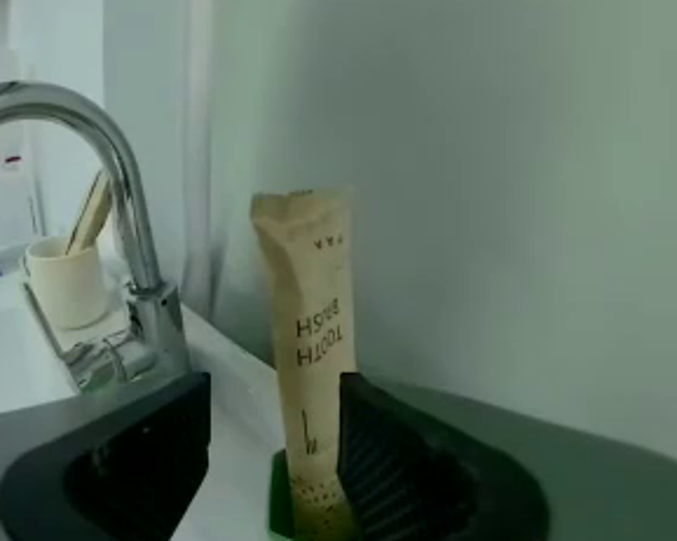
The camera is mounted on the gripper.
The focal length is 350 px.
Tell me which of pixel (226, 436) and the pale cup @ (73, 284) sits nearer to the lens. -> pixel (226, 436)
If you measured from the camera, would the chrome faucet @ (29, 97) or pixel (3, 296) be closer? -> the chrome faucet @ (29, 97)
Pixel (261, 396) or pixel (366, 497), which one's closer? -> pixel (366, 497)
